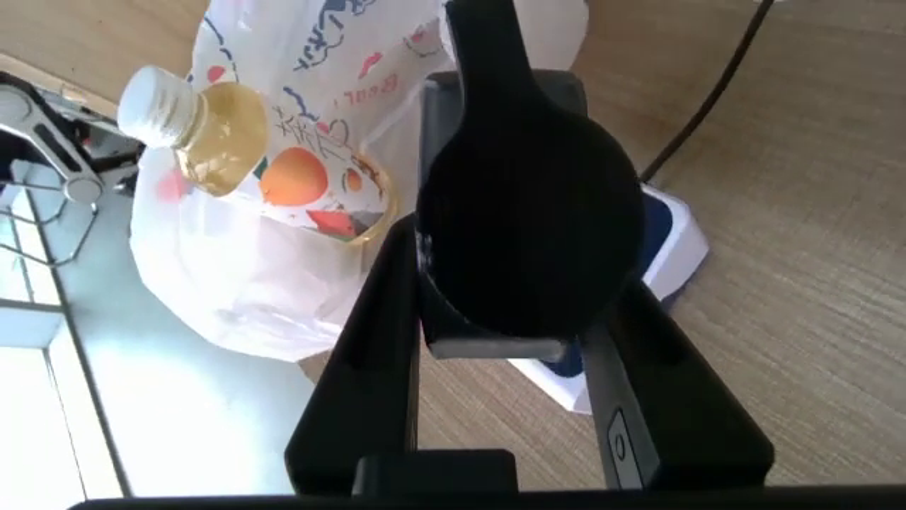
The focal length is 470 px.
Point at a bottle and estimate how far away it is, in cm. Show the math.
Location: (326, 190)
Edge pixels: (232, 196), (280, 118)
Size in the image = sqrt((280 - 232)^2 + (196 - 118)^2) = 92 px
Real size ≈ 5.3 cm
Depth = focal length * real size / size in the image = 470 * 5.3 / 92 = 27.1 cm
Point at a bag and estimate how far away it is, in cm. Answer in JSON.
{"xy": [256, 278], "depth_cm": 32.6}
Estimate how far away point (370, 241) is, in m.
0.343
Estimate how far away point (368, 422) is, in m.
0.075
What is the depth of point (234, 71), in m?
0.275
